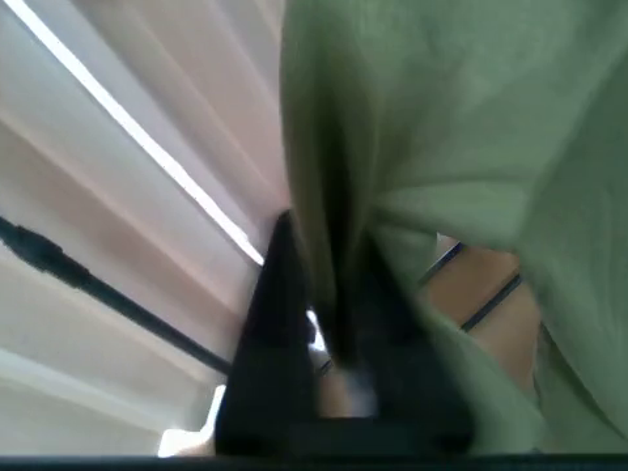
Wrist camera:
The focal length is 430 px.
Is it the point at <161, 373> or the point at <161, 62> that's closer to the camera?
the point at <161, 62>

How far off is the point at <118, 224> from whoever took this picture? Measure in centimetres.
69.5 centimetres

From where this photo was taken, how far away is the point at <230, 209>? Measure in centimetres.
73.3 centimetres

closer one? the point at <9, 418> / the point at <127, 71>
the point at <127, 71>

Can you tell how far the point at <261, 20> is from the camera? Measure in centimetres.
61.9 centimetres

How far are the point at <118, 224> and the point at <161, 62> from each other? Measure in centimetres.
27.4 centimetres

